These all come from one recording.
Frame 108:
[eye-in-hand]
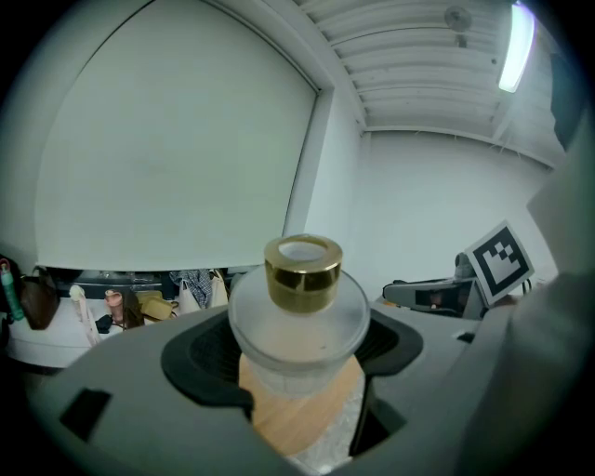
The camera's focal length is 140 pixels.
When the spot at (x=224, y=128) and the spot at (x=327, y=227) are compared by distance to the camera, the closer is the spot at (x=224, y=128).
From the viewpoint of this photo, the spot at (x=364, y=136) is 193.9 centimetres away.
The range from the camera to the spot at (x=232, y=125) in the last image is 72.5 centimetres.
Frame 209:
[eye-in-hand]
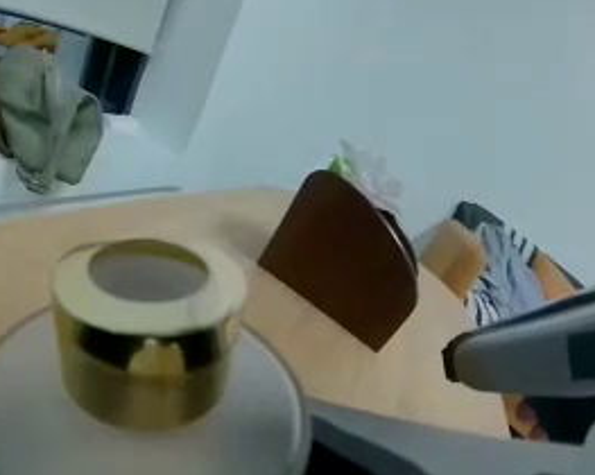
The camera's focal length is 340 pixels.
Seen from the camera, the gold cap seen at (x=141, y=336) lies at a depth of 5.1 centimetres.
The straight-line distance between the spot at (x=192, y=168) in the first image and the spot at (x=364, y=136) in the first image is 251.5 centimetres.
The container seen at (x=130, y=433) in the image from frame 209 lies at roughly 5.7 centimetres from the camera.
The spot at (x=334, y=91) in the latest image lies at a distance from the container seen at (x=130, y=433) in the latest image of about 196.5 centimetres.
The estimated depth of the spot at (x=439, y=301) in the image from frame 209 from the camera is 67.9 centimetres.
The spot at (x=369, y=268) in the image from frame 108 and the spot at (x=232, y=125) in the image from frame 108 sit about 218.8 centimetres from each other.
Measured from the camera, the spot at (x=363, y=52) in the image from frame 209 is 178.5 centimetres away.
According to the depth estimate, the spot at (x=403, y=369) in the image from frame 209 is 36.7 centimetres from the camera.
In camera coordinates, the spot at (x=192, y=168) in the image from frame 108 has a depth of 63.7 centimetres.
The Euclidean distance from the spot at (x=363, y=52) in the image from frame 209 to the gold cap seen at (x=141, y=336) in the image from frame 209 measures 202.0 centimetres.
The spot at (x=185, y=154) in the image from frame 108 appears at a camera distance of 57.6 centimetres.
